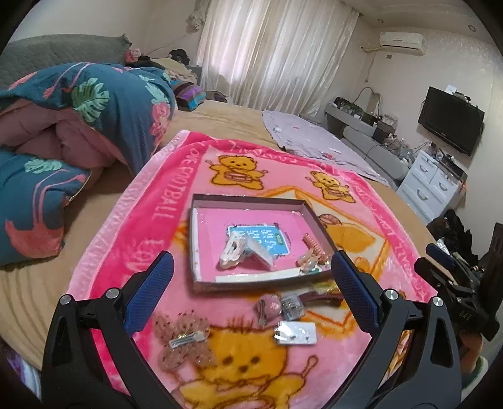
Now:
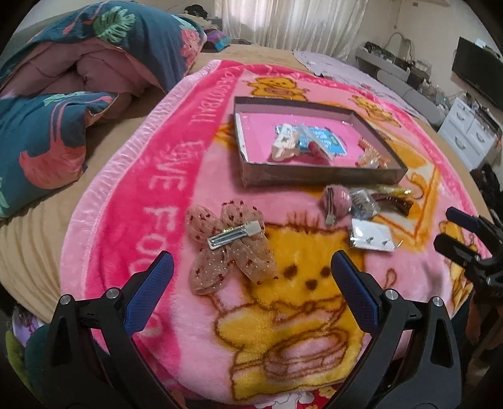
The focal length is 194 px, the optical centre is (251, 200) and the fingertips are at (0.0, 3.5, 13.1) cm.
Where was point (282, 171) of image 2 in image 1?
[225, 285]
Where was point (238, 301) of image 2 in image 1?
[192, 377]
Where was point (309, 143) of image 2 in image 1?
[252, 254]
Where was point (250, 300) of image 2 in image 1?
[200, 376]
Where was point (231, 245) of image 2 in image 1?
[185, 346]
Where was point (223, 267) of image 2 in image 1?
[181, 357]
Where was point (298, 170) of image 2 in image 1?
[237, 284]
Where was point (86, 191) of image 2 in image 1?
[71, 282]
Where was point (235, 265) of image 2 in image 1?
[189, 357]
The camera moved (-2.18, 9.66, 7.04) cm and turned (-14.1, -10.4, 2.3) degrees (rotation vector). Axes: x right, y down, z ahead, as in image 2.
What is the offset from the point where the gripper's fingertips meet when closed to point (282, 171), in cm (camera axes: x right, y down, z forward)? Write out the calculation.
Same point in image 1: (225, 285)
Lens distortion: too large to triangulate
Depth by eye: about 23.6 cm
Right of the camera = (x - centre x) * depth / focal length = (282 - 251) * 23.6 / 194 = 3.8 cm
Down from the camera = (y - centre y) * depth / focal length = (171 - 200) * 23.6 / 194 = -3.5 cm
From the fingertips = (right, down, depth) - fingertips = (3.8, -3.5, 23.6) - (0.0, 3.5, 13.1) = (3.8, -7.0, 10.5) cm
Is that point where the fingertips would close? no
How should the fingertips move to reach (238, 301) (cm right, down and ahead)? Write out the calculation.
Same point in image 1: (192, 377)
Lens distortion: too large to triangulate
Depth by eye: about 15.9 cm
Right of the camera: about -1.1 cm
Down from the camera: about 9.2 cm
From the fingertips = (right, down, depth) - fingertips = (-1.1, 9.2, 15.9) - (0.0, 3.5, 13.1) = (-1.1, 5.7, 2.8) cm
Is that point where the fingertips would close? no
